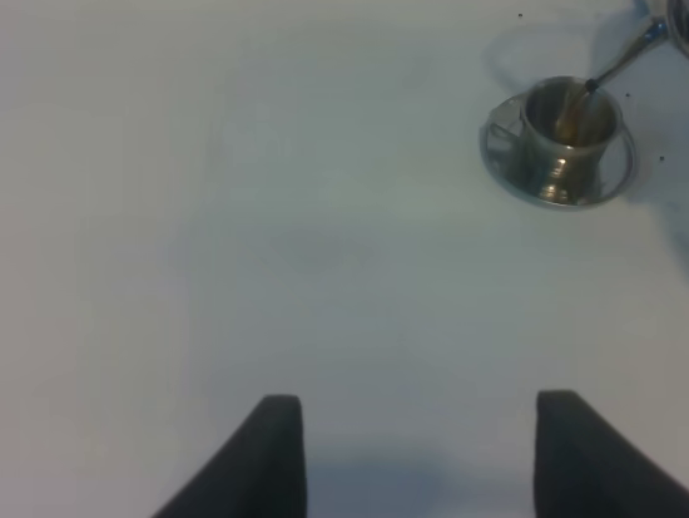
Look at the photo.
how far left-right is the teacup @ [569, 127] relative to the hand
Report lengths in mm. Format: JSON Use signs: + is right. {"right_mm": 81}
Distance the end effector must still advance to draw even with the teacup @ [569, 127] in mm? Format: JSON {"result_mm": 267}
